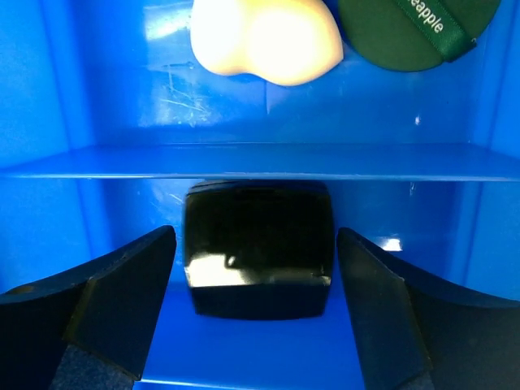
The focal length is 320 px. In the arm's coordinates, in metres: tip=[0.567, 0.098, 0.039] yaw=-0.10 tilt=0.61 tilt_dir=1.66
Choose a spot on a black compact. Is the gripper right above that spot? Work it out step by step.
Black compact: pixel (258, 236)
Where the gripper would land: (254, 233)
Gap right in the image ≈ 0.003 m
Gap up in the image ≈ 0.005 m
Image right, in the arm's axes = (cos(yaw), sin(yaw)) = (cos(-0.10), sin(-0.10)) = (0.995, -0.100)
Image up, in the arm's axes = (-sin(yaw), cos(yaw)) = (0.100, 0.995)
Move = gap right × image right + gap up × image up = 0.003 × (0.995, -0.100) + 0.005 × (0.100, 0.995) = (0.003, 0.005) m
Target = tip + move = (0.567, 0.098) + (0.003, 0.005) = (0.570, 0.103) m
Distance to move = √(0.003² + 0.005²) = 0.006 m
Lined up (within 0.02 m)? 0.006 < 0.02, so yes
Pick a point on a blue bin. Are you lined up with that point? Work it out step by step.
Blue bin: pixel (116, 122)
Where the gripper would land: (254, 233)
Gap right in the image ≈ -0.070 m
Gap up in the image ≈ 0.050 m
Image right, in the arm's axes = (cos(yaw), sin(yaw)) = (cos(-0.10), sin(-0.10)) = (0.995, -0.100)
Image up, in the arm's axes = (-sin(yaw), cos(yaw)) = (0.100, 0.995)
Move = gap right × image right + gap up × image up = -0.070 × (0.995, -0.100) + 0.050 × (0.100, 0.995) = (-0.065, 0.057) m
Target = tip + move = (0.567, 0.098) + (-0.065, 0.057) = (0.502, 0.155) m
Distance to move = √((-0.065)² + 0.057²) = 0.086 m
Lined up (within 0.02 m)? 0.086 ≥ 0.02, so no
